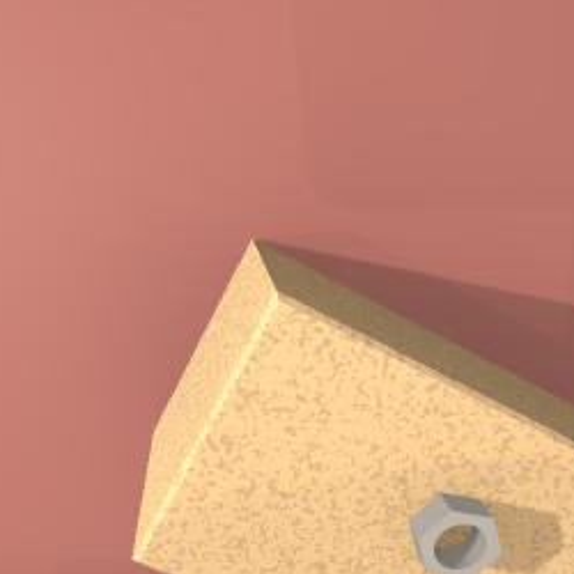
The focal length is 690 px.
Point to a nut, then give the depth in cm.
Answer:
[464,552], 8.9 cm

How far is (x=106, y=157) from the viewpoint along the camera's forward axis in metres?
0.121

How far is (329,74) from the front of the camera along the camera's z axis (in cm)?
12.3

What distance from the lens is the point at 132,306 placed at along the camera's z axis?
126 mm

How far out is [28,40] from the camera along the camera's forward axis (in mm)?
116

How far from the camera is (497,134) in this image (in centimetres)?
12.8

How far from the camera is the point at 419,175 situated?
12.8 cm
